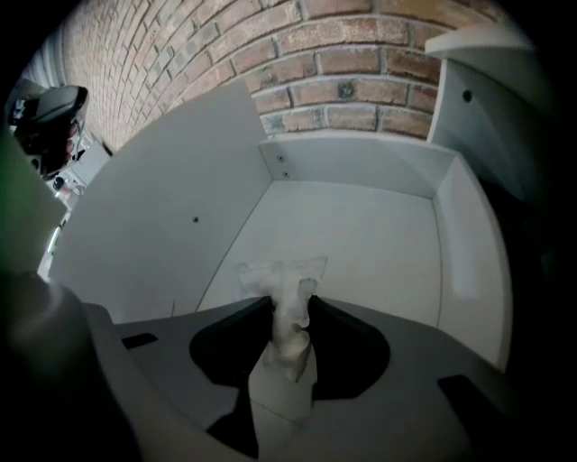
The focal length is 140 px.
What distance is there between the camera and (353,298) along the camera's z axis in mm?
116

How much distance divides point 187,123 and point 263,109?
25.6 centimetres

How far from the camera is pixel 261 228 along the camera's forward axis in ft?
0.631

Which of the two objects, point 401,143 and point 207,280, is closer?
point 401,143

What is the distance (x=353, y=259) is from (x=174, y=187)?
21.3 centimetres

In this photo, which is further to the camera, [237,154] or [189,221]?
[237,154]

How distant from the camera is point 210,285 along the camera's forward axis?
0.523 feet

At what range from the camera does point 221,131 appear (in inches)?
5.98

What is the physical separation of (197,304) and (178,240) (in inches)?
3.72

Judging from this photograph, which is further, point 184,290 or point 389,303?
point 184,290

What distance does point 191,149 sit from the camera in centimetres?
12.7

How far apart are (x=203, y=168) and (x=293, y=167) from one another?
13.8 centimetres

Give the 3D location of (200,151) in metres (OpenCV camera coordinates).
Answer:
(-0.109, -0.098, 0.137)

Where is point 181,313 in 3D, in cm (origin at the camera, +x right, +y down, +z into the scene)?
(-14.3, 11.1, 13.7)

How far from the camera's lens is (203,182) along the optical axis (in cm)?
15.0

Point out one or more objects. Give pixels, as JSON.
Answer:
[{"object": "crumpled white paper wad", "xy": [280, 275]}]

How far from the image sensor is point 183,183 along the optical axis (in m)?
0.130

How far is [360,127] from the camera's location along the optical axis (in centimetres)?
24.1
